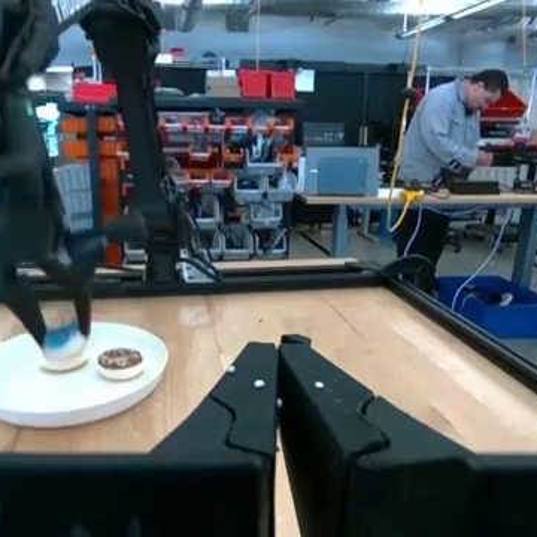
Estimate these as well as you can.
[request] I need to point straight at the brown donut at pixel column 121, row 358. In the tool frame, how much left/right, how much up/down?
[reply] Left by 12.5 centimetres / down by 21.3 centimetres.
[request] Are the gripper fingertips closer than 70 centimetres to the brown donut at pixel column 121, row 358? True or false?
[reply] True.
